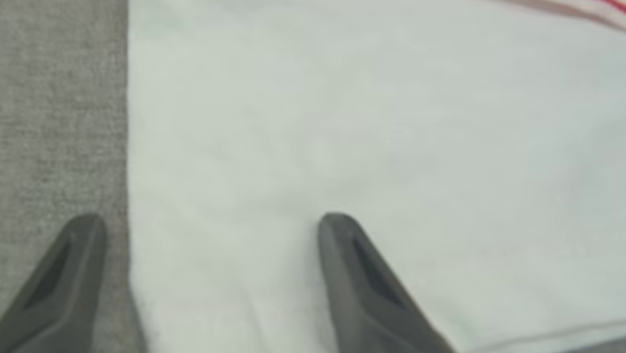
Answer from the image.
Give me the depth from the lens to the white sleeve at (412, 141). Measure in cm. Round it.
11 cm

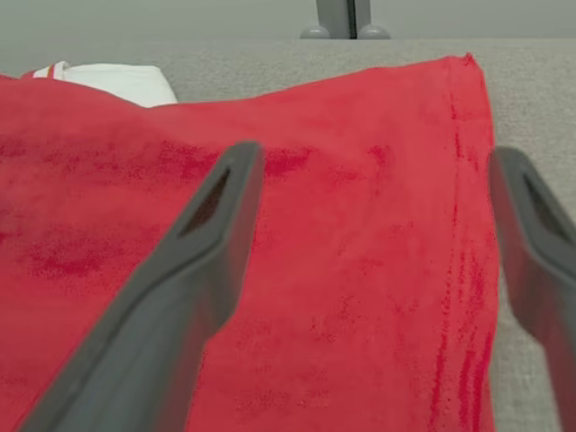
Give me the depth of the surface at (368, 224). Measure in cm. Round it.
22 cm

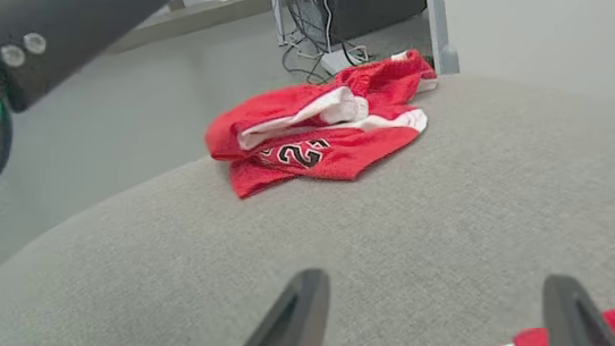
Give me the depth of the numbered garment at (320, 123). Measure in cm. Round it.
44 cm

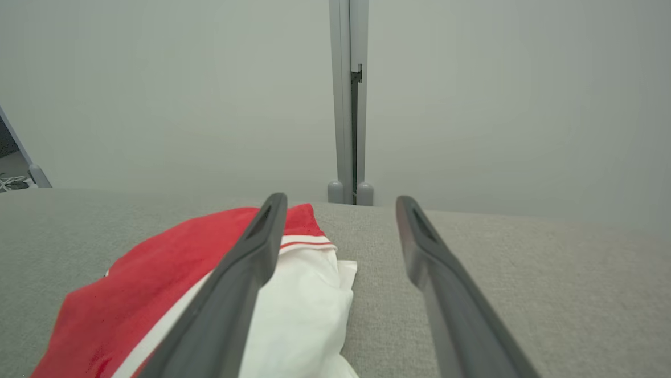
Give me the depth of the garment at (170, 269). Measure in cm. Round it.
16 cm

